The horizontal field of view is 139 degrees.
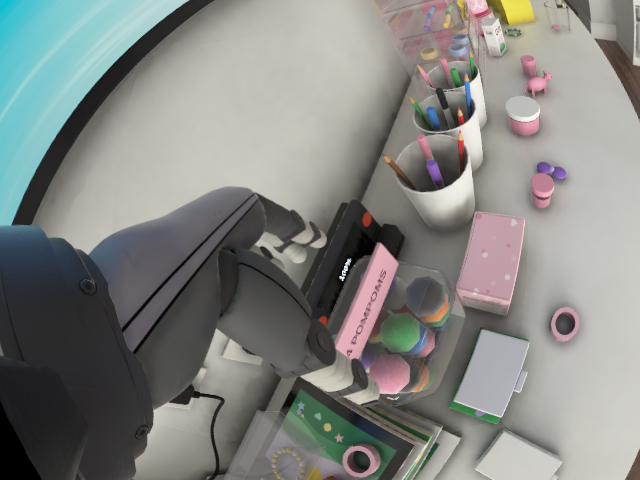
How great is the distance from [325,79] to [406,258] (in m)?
0.357

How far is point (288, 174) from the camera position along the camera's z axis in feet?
1.354

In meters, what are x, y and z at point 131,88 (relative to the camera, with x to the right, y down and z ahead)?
(-0.220, -0.177, 0.218)

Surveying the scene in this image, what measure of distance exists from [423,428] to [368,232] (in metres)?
0.294

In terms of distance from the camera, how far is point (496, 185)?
370 millimetres

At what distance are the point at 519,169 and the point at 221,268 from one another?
482mm

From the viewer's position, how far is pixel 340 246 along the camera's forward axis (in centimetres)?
36.0

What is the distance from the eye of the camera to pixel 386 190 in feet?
1.666

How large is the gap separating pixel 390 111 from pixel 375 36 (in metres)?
0.209

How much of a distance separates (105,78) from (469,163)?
1.345 ft

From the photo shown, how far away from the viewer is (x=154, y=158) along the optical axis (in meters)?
0.261

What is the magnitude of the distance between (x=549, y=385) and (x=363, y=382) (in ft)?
0.987

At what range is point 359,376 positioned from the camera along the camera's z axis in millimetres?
112

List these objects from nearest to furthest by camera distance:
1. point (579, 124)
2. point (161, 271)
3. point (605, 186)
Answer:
point (161, 271), point (605, 186), point (579, 124)

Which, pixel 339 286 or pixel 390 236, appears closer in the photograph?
pixel 339 286

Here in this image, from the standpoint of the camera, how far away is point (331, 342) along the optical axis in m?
0.104

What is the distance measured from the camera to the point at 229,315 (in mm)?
73

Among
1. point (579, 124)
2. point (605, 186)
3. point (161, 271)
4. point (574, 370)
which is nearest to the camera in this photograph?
point (161, 271)

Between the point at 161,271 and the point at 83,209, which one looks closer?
the point at 161,271

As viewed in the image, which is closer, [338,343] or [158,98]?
[338,343]

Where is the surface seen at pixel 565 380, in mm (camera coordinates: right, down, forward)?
(304, 174, 192)

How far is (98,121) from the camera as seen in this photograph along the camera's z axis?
200 mm

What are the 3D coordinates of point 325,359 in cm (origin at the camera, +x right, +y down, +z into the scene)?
(0.2, 4.5, 9.3)
